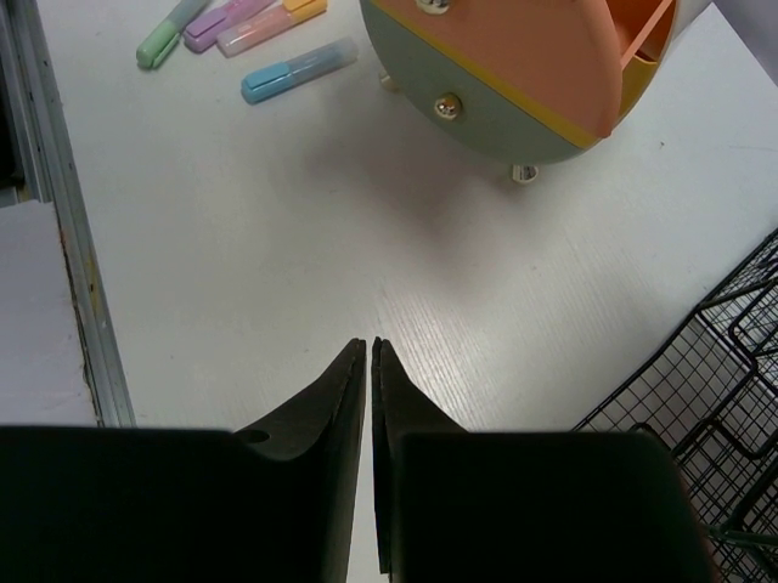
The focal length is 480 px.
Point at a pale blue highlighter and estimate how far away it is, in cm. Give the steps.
Pixel: (274, 79)
Opposite edges: (242, 93), (355, 45)
Size in pixels = √((355 - 242)² + (93 - 45)²) = 123 px
Physical size ≈ 12.3 cm
Distance = focal length · physical size / size in pixels = 480 · 12.3 / 123 = 48.0 cm
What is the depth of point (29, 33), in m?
0.45
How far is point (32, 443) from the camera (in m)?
0.03
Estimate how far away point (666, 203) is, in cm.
44.8
